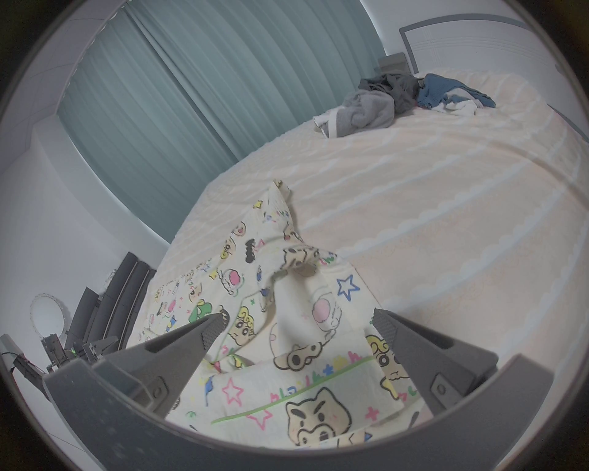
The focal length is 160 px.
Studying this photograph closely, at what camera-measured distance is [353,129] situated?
37.8 cm

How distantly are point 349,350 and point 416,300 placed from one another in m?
0.074

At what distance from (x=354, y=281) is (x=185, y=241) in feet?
2.058

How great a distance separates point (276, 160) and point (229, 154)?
0.999 meters

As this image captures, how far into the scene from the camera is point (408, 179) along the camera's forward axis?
19.8 centimetres

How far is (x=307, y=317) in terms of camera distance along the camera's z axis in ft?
0.422

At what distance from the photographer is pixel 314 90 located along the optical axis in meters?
1.004

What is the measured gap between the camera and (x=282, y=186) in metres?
0.307

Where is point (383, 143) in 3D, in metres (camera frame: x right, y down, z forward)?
(0.190, -0.196, 0.282)

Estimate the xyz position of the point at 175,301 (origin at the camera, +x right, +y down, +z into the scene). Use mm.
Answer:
(-268, 147, 290)

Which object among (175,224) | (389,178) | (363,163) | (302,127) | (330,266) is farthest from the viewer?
(175,224)

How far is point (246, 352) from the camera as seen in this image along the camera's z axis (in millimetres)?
152

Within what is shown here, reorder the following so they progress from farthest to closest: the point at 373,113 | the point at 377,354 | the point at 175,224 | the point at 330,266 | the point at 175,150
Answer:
the point at 175,224, the point at 175,150, the point at 373,113, the point at 330,266, the point at 377,354

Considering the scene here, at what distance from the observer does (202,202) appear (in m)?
0.824

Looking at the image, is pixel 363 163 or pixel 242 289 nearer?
pixel 242 289

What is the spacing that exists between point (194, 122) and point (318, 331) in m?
1.660

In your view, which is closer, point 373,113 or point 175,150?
point 373,113

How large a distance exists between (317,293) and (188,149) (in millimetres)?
1688

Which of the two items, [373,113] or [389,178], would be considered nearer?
[389,178]

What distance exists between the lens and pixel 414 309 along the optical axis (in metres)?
0.108

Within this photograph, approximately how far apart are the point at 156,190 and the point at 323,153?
1.938 metres

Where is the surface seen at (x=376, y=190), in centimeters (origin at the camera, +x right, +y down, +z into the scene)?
(12.3, -6.8, 21.8)

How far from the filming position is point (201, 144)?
1190mm
